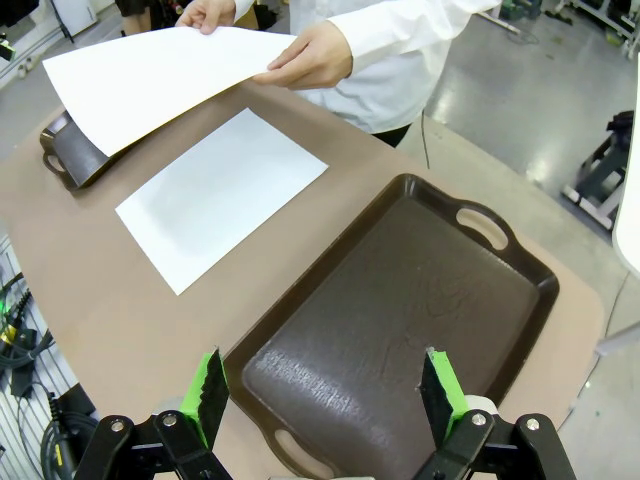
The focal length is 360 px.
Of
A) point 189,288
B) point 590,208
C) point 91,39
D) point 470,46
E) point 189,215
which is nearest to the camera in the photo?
point 189,288

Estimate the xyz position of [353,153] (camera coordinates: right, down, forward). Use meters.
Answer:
(0.051, -0.154, 0.566)

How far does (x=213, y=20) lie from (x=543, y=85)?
2.522 meters

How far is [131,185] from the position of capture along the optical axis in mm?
556

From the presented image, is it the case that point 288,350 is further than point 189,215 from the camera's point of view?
No

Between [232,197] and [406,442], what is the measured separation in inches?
16.32

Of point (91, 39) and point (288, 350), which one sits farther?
point (91, 39)

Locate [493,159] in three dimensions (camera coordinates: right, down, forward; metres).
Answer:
(0.899, -0.473, 1.712)

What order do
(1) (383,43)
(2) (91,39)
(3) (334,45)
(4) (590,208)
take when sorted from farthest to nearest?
(2) (91,39), (4) (590,208), (1) (383,43), (3) (334,45)

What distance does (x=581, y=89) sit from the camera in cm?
207.9

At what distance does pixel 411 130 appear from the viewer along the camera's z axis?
181.8 cm

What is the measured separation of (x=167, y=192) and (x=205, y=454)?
537 mm

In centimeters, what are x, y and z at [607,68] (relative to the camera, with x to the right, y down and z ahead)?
(266.3, -169.1, 227.9)

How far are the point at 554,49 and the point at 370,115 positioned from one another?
9.484ft

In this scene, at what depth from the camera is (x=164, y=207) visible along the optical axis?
0.532 m

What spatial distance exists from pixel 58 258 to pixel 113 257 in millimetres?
125

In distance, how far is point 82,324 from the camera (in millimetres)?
447

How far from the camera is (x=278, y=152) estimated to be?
570mm

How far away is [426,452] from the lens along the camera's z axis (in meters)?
0.362

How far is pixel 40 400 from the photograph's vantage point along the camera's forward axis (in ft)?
1.690

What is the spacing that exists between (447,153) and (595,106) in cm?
155.2

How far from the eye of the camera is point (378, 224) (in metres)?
0.498

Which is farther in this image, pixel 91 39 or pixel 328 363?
pixel 91 39
